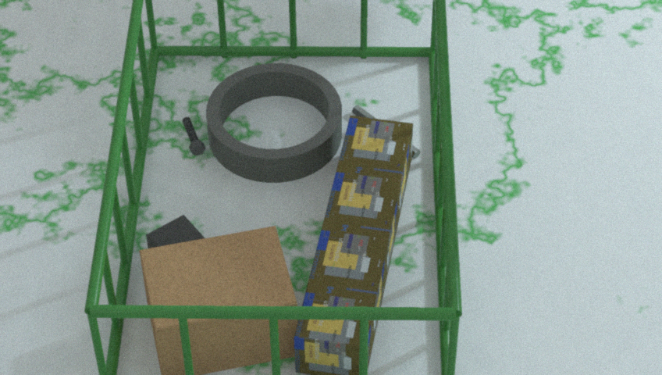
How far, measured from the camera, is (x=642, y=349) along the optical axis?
0.96 m

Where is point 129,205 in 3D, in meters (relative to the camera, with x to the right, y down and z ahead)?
(-0.134, 0.012, 1.034)

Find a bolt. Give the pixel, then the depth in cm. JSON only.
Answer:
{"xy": [195, 143], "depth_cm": 107.1}

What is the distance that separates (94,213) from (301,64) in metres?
0.20

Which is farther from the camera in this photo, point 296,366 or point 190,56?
point 190,56

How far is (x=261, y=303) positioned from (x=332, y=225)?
0.09 meters

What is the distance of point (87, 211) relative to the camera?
3.418 feet

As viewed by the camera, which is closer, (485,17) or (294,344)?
(294,344)

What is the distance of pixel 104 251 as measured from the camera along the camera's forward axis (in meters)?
0.90

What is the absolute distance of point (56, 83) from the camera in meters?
1.13

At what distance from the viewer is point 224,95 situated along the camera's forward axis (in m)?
1.08

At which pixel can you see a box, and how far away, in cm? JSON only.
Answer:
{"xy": [355, 243], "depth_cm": 97.3}

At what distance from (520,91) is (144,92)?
269mm

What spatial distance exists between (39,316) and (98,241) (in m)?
0.10

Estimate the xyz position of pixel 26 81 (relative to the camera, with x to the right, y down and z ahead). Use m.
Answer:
(-0.221, -0.077, 1.128)

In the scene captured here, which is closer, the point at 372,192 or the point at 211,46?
the point at 372,192

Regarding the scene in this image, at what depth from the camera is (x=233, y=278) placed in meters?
0.93

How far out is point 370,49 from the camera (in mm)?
1136

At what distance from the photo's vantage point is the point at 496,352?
37.79 inches
